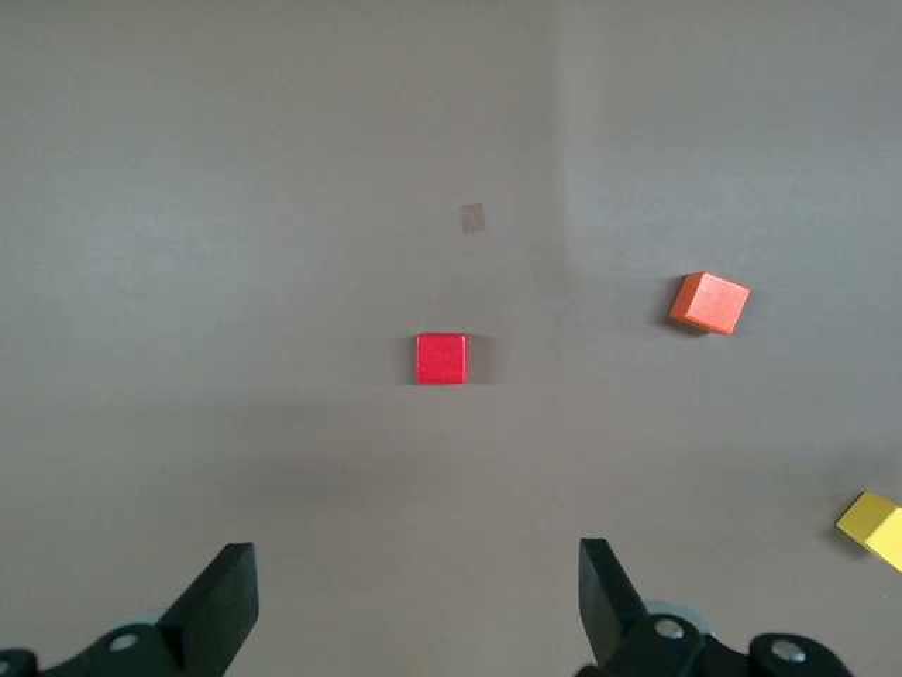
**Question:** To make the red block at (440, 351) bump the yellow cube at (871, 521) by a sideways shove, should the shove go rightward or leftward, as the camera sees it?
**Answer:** Rightward

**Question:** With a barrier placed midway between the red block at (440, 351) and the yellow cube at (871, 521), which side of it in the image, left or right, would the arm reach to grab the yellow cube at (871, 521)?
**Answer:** Right

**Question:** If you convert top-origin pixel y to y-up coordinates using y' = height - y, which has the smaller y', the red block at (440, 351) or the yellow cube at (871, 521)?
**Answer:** The yellow cube

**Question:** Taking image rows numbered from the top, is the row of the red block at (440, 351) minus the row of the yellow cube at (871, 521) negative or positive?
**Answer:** Negative

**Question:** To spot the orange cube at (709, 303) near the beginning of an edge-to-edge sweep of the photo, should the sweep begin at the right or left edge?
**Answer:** Right

